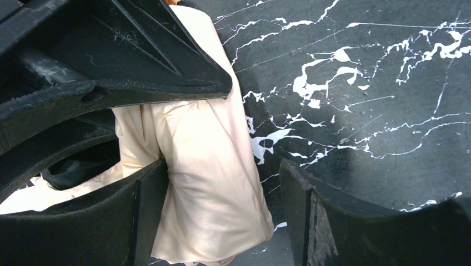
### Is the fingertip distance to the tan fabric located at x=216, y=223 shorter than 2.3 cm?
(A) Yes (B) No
B

